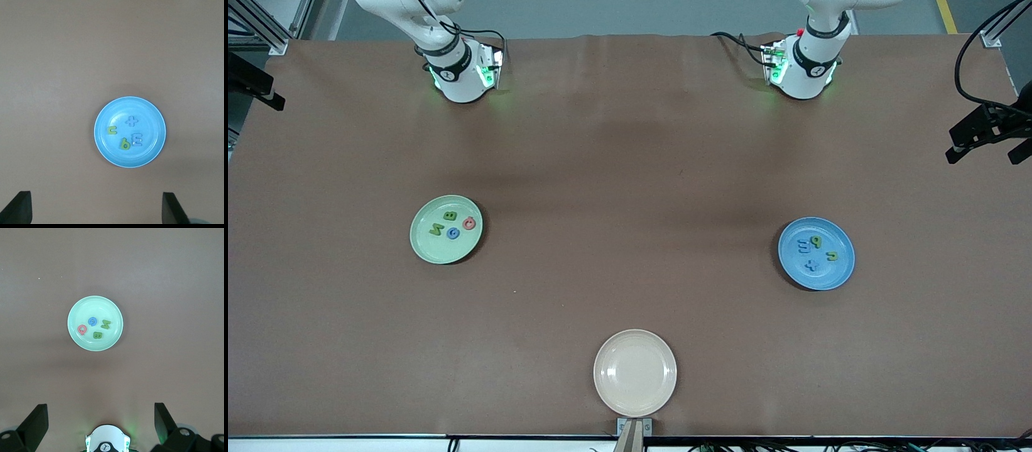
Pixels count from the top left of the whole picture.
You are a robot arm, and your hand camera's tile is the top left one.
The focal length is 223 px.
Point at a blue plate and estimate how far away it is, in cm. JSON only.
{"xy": [154, 147], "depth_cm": 62.7}
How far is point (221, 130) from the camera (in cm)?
64.1
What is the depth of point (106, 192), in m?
0.650
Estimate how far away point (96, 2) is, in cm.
63.5
